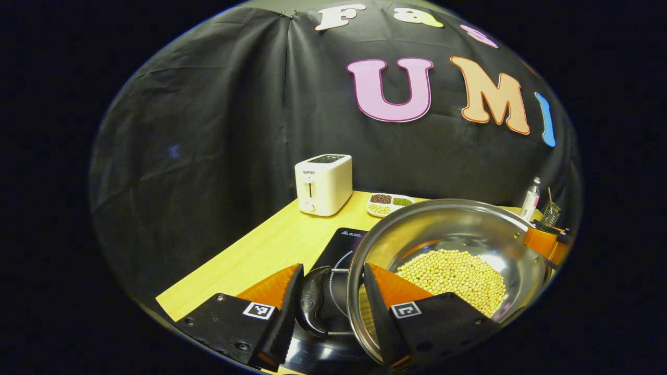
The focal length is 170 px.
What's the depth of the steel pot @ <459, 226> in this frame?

19.6 centimetres

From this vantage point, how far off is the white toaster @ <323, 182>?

42.1 centimetres

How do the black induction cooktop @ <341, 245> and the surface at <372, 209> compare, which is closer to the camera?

The black induction cooktop @ <341, 245>

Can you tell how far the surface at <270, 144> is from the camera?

61.7 centimetres

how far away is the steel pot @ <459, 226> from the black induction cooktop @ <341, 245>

20.3 centimetres

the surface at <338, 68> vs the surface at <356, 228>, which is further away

The surface at <338, 68>

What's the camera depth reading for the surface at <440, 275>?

15.3 centimetres

